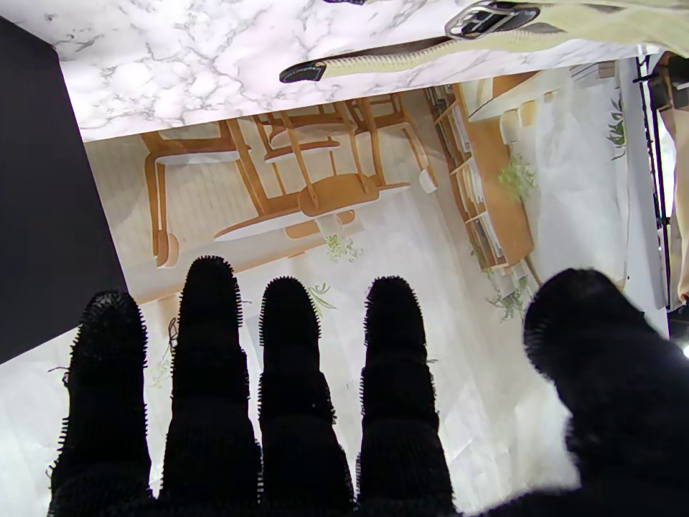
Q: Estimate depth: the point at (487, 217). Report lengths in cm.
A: 95.8
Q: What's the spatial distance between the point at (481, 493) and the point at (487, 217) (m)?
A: 0.576
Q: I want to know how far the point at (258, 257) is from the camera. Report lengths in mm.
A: 578
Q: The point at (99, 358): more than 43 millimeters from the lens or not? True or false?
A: True.
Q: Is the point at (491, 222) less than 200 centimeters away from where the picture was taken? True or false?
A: True.
